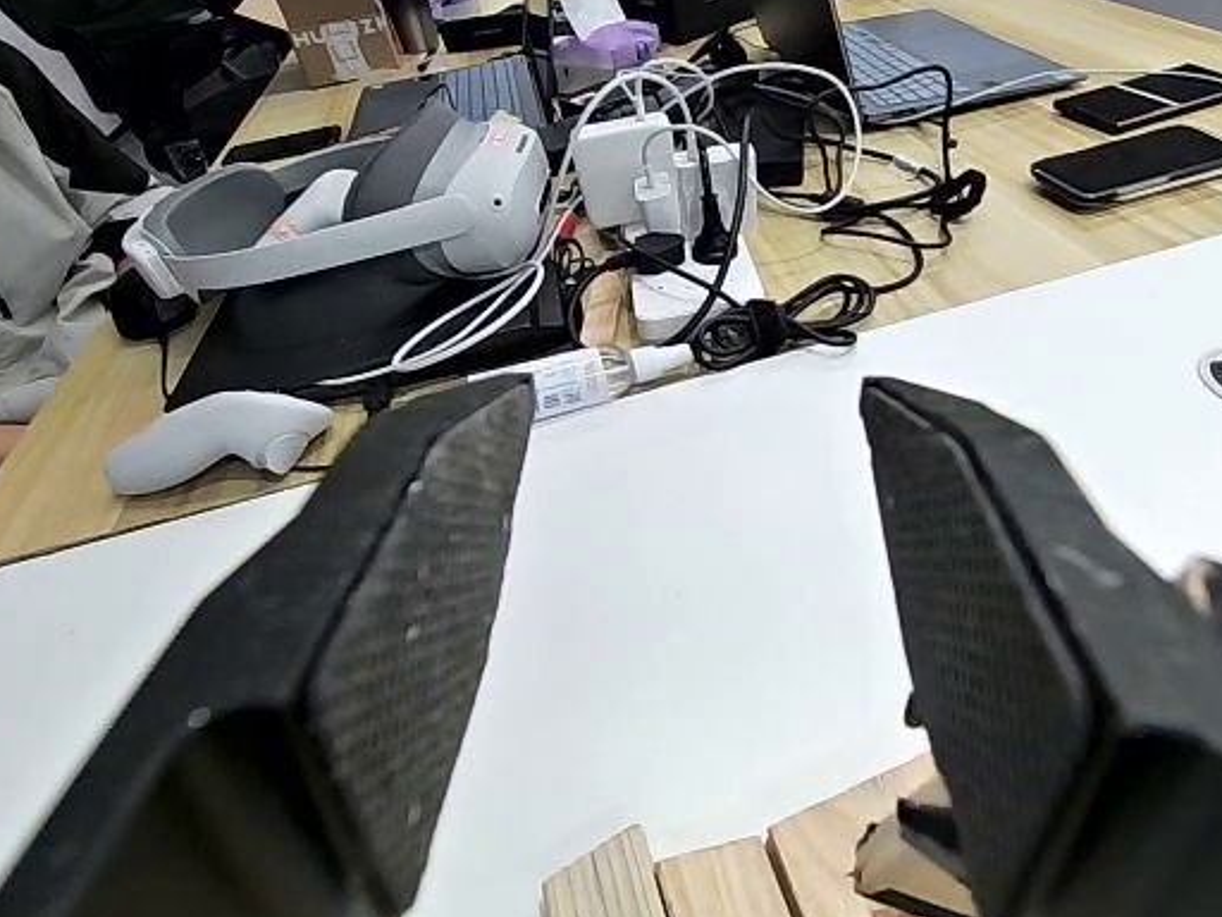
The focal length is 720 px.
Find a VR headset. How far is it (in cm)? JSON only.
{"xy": [447, 194], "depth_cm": 47.5}
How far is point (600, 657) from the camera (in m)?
0.316
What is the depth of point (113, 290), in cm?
59.0
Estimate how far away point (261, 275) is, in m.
0.483
